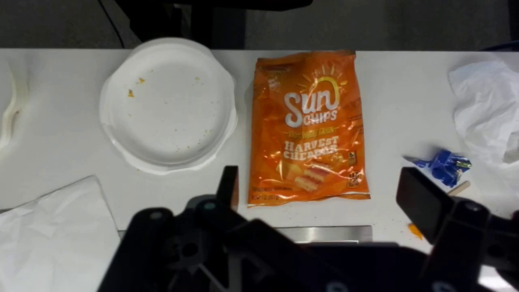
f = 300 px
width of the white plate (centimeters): 14.2
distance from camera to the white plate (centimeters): 33.1
